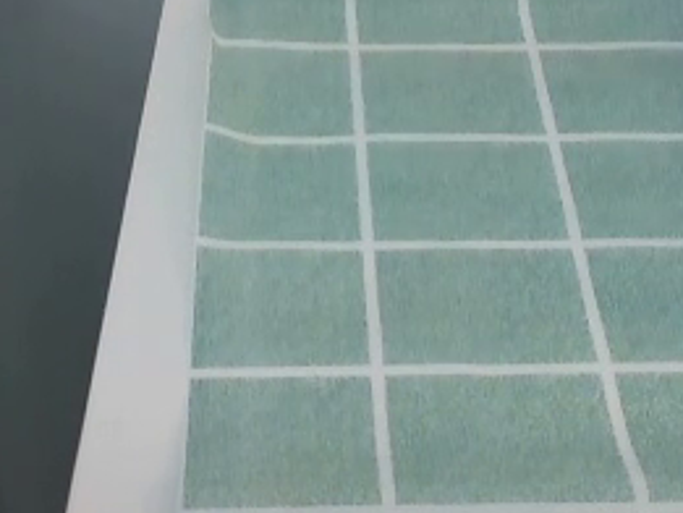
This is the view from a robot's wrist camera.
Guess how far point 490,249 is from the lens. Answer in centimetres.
I'd estimate 39.6 centimetres.
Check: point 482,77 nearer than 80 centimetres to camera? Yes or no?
yes
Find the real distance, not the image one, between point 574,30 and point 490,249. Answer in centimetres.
roughly 10.6 centimetres
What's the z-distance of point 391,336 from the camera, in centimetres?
Approximately 37.3 centimetres.
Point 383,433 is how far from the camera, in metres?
Roughly 0.350 metres from the viewpoint.
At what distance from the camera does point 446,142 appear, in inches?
About 16.9 inches from the camera.
